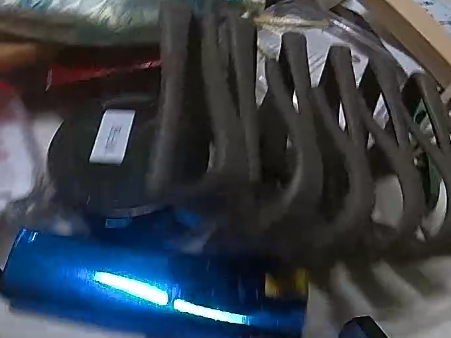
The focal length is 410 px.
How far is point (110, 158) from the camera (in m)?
0.115
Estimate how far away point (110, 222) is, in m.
0.107
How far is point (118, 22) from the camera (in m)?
0.114
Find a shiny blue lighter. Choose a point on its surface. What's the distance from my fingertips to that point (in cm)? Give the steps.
Where the fingertips would meet: at (171, 316), depth ≈ 12.9 cm
Shiny blue lighter: at (239, 303), depth ≈ 9.6 cm
Forward = object depth - fingertip depth = 9.6 - 12.9 = -3.3 cm
Right of the fingertips ≈ 1.6 cm
Down from the fingertips ≈ -1.2 cm
Total distance = √(forward² + right² + down²) = √((-3.3)² + 1.6² + (-1.2)²) = 3.9 cm
